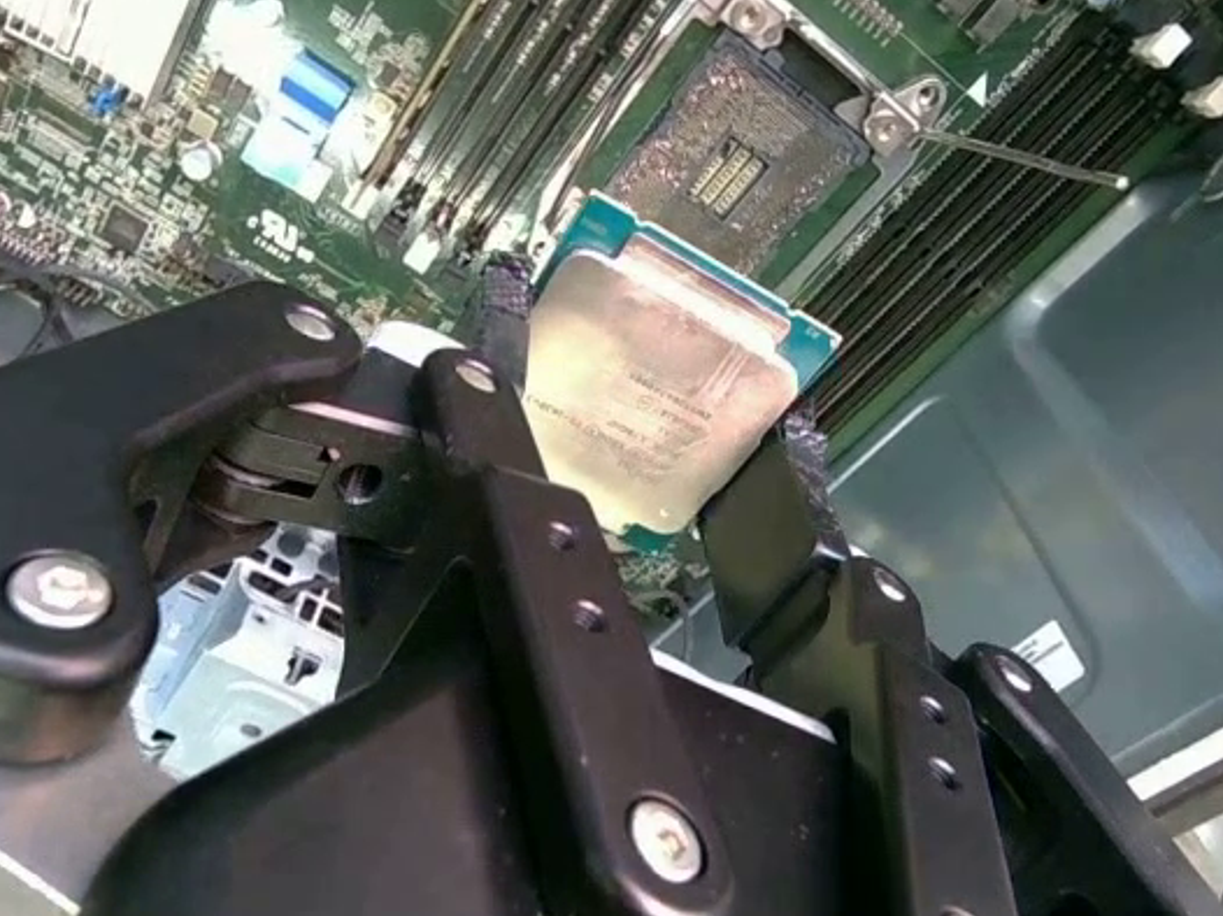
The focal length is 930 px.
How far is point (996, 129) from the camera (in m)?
0.239
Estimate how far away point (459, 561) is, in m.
0.088
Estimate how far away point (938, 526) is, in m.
0.249
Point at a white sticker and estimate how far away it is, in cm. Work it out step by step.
Pixel: (1045, 640)
Opposite edges: (1032, 632), (1080, 680)
Size in the image = sqrt((1080 - 1032)^2 + (680 - 632)^2) = 68 px
Actual size ≈ 1.5 cm
Distance = focal length * actual size / size in the image = 930 * 1.5 / 68 = 20.5 cm
